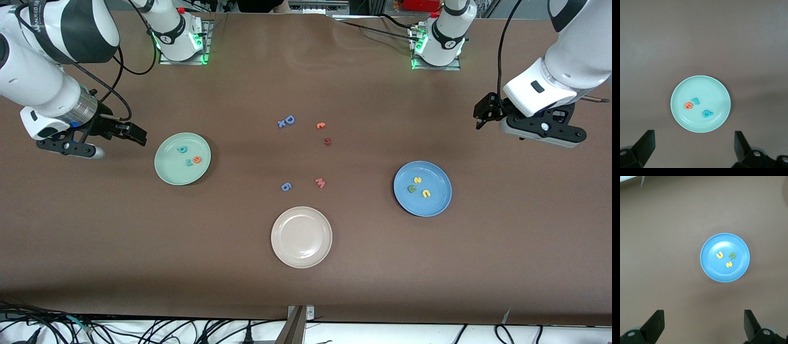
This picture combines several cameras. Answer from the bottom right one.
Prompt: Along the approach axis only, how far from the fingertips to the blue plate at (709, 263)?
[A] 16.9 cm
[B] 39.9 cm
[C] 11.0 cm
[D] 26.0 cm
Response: B

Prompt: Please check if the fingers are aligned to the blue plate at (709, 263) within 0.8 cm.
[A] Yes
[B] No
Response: B

